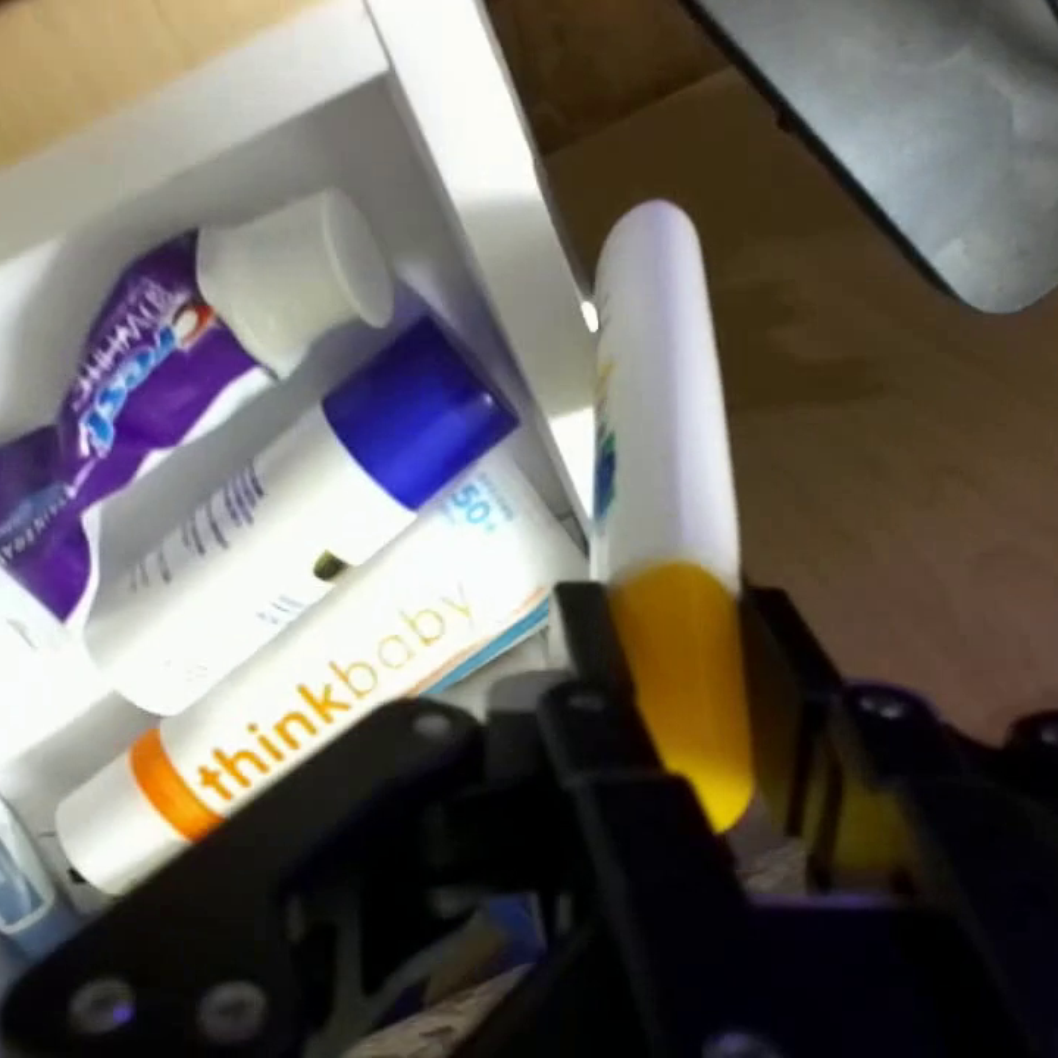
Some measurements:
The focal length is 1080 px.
How wide is the blue cap at 413,413 from the gripper's point of view? Answer: Somewhere near 3.4 cm.
will need to grip the bottle at 316,504, how wide is it Answer: My estimate is 3.5 cm.
How much does the bottle at 316,504 measure along its longest side? Answer: Roughly 11.8 cm.
